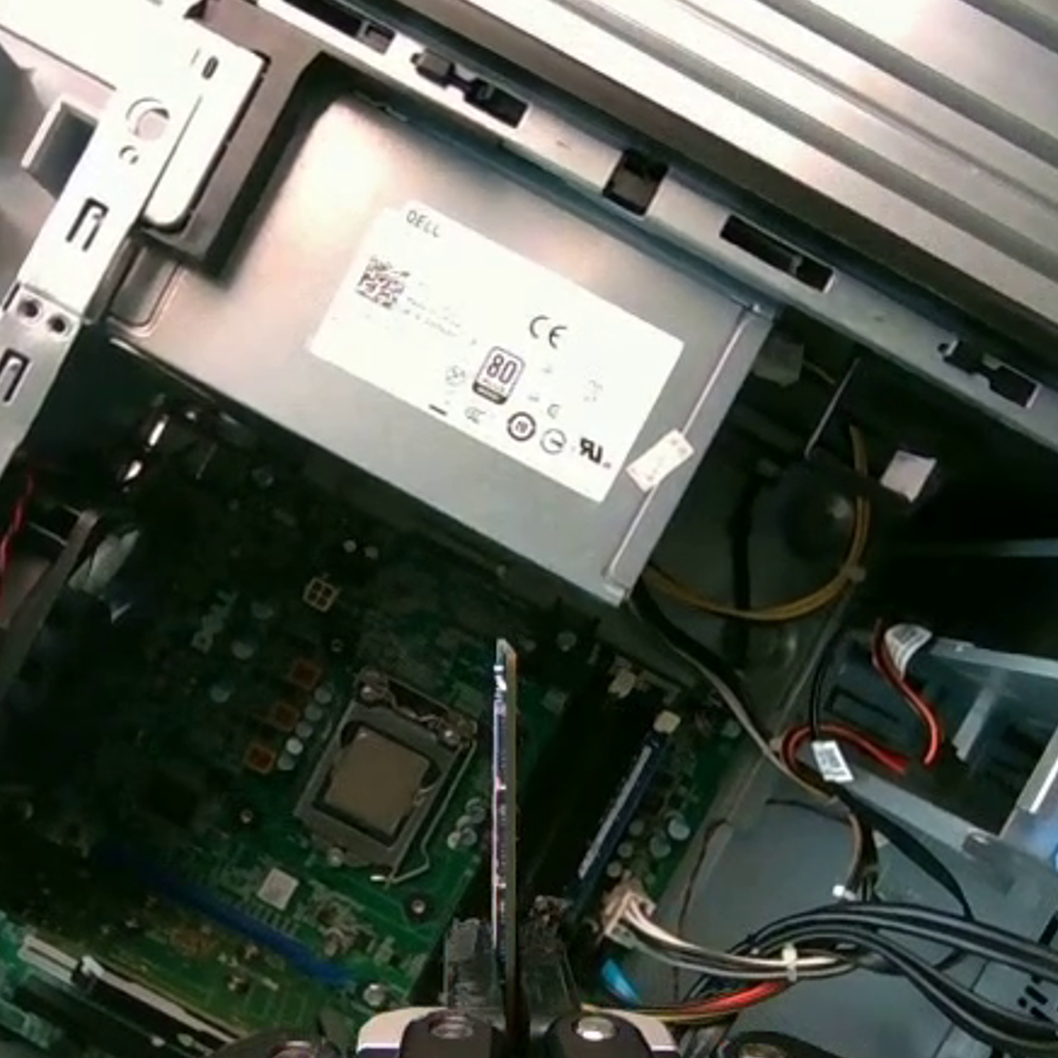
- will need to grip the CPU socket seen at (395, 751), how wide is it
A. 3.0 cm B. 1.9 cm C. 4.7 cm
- C.
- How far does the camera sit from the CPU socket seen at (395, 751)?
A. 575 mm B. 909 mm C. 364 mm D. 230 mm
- C.
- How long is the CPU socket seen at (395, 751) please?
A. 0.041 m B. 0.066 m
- B.
